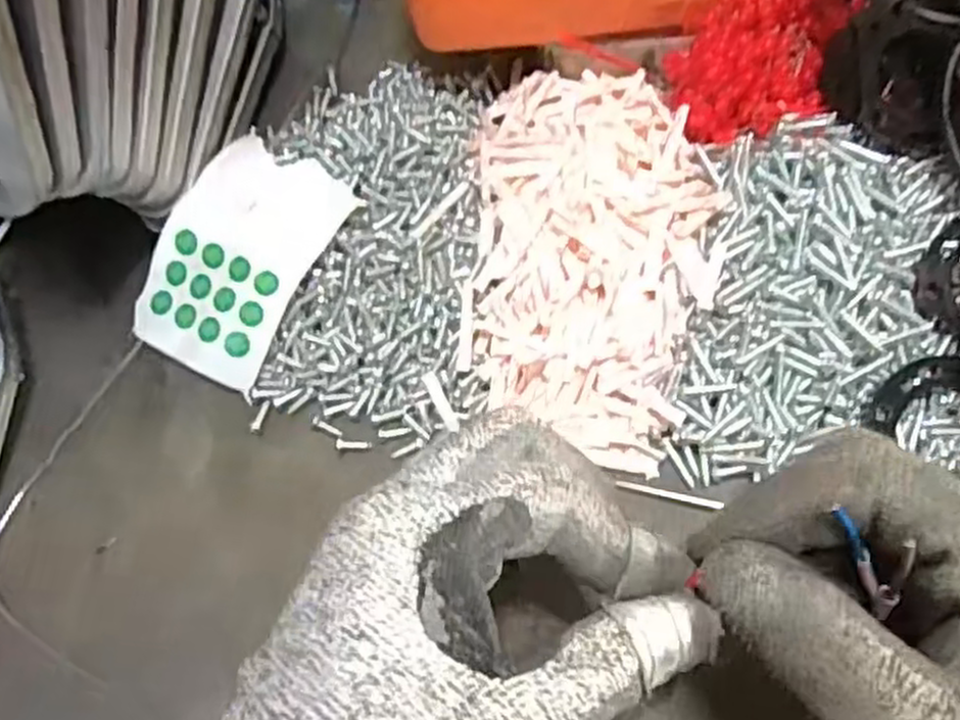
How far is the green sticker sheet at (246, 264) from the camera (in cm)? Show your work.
Edges: (314, 159), (192, 371)
Physical size: about 9.6 cm
Size in pixels = sqrt((314 - 192)^2 + (371 - 159)^2) = 245 px
Focal length: about 800 px
Distance = focal length * physical size / size in pixels = 800 * 9.6 / 245 = 31.3 cm
